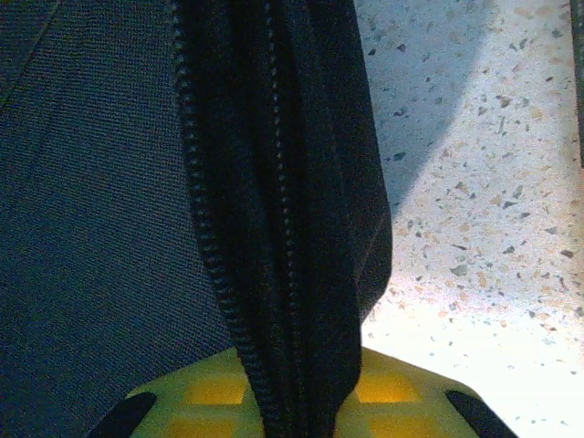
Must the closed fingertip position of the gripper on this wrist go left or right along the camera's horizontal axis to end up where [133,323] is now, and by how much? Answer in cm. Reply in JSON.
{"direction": "left", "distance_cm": 6.3}

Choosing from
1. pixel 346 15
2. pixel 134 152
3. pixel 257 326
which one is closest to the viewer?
pixel 257 326

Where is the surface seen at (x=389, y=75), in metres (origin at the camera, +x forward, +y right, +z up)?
(0.106, 0.029, 0.044)

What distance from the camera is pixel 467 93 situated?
3.91 inches

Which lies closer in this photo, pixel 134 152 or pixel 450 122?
pixel 450 122

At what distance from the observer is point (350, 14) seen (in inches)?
3.95

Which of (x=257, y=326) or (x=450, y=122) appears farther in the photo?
(x=450, y=122)

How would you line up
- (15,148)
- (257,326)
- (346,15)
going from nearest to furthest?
(257,326) → (346,15) → (15,148)

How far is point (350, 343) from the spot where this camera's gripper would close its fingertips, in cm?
2.9

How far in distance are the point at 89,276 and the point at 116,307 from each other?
0.68 inches

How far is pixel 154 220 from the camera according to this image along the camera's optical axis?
12.8 cm

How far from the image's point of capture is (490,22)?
9.4 cm

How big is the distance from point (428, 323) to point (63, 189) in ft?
0.479

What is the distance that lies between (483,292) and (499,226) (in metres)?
0.020

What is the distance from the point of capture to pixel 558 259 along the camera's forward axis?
0.097 metres

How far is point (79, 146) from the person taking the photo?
5.34 inches

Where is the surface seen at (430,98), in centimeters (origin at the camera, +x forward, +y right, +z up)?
(10.3, 4.0, 3.6)

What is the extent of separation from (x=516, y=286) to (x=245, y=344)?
8.6 centimetres

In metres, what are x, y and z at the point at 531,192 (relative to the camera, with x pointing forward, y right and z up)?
(0.097, 0.066, 0.008)

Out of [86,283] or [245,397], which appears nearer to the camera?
[245,397]

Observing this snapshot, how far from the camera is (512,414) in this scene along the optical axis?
109 millimetres

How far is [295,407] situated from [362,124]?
7.4cm

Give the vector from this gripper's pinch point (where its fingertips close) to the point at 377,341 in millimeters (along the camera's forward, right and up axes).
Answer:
(29, 27, -6)

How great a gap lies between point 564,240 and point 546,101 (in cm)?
3.7

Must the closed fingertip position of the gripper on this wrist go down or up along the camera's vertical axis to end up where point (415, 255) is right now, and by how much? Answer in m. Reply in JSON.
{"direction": "up", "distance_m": 0.024}

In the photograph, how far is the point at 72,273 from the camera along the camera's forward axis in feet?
0.481

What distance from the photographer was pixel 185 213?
0.402ft
